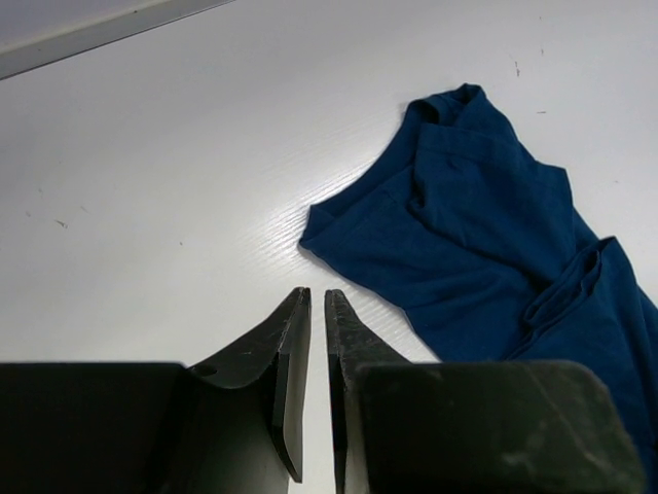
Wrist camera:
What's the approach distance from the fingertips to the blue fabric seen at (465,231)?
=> About 163 millimetres.
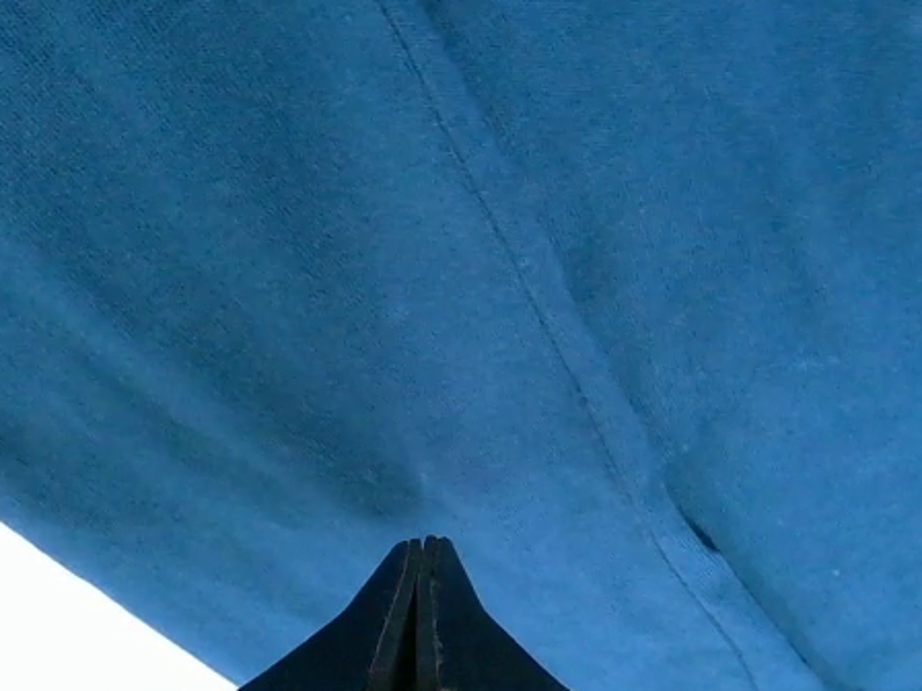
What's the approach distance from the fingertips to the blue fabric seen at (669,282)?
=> About 25 millimetres.
